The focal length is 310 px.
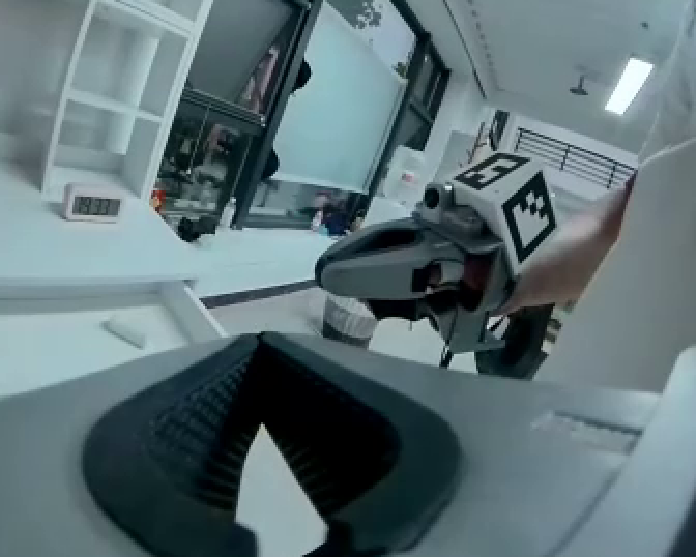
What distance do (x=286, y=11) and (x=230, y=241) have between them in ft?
4.80

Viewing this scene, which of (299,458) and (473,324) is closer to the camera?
(299,458)

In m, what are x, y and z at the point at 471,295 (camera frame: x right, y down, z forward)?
(0.098, 0.015, 0.264)

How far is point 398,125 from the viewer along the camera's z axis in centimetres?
300.6

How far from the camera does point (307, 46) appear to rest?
1635 mm

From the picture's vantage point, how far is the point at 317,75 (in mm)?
1841

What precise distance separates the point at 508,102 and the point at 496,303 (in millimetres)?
5238

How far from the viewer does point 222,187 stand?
5.736 feet

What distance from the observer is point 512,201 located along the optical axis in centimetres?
22.6

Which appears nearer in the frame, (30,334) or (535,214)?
(535,214)

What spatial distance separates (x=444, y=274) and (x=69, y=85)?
2.649 feet

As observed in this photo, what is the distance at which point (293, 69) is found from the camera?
156.1cm

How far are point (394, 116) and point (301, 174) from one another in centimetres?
140.1

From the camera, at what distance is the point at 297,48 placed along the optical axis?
1.50 m

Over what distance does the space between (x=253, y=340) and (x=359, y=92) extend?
2.69 metres

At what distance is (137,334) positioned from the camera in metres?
0.52

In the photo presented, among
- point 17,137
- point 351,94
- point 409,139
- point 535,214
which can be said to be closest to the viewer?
point 535,214

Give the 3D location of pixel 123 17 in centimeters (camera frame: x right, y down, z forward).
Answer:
(-53.9, -65.0, 46.2)

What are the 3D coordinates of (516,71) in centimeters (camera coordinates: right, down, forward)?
(232.0, -238.5, 340.8)

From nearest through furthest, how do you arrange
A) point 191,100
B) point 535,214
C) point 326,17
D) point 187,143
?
point 535,214 < point 191,100 < point 187,143 < point 326,17

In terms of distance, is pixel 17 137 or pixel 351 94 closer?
pixel 17 137

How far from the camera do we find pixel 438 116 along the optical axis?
3.72 metres

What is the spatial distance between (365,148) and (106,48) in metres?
2.46
